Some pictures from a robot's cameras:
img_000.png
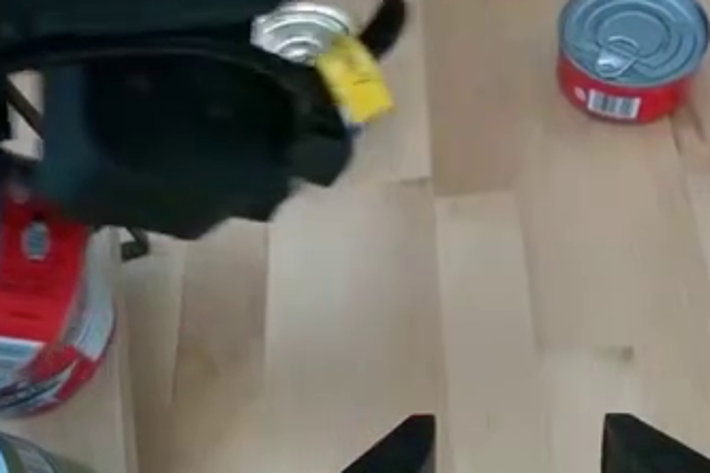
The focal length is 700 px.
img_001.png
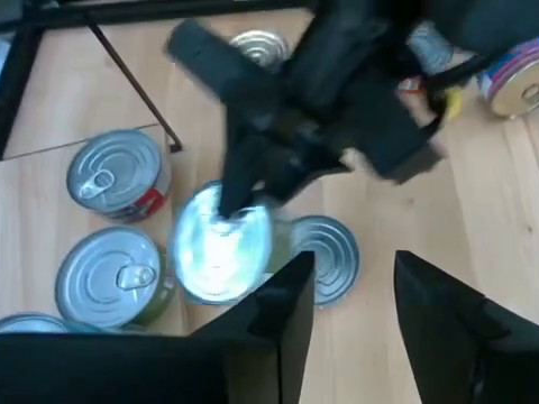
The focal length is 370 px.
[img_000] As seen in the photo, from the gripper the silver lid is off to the right.
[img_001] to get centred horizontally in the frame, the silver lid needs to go right.
